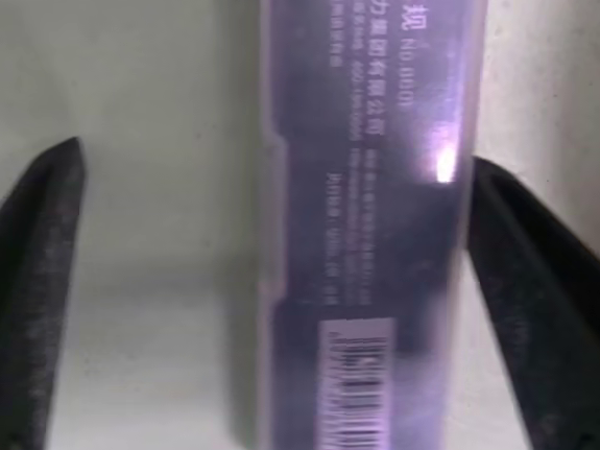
Checking: how far is point (x=127, y=294) from my camera right now?
[1] 20.0 centimetres
[2] 12.7 centimetres
Answer: 2
Say which is nearer to the lens: point (x=143, y=225) or point (x=273, y=21).
[1] point (x=273, y=21)
[2] point (x=143, y=225)
Answer: 1
Given point (x=564, y=417) and point (x=324, y=254), return the one closer to the camera.
[1] point (x=324, y=254)
[2] point (x=564, y=417)
Answer: 2
How far off is point (x=102, y=262) from whoever took this picture?
[1] 12.4 centimetres
[2] 6.7 centimetres
Answer: 1
At what distance from the camera does point (x=304, y=116) appear?
[1] 10.6 centimetres
[2] 15.2 centimetres
Answer: 1
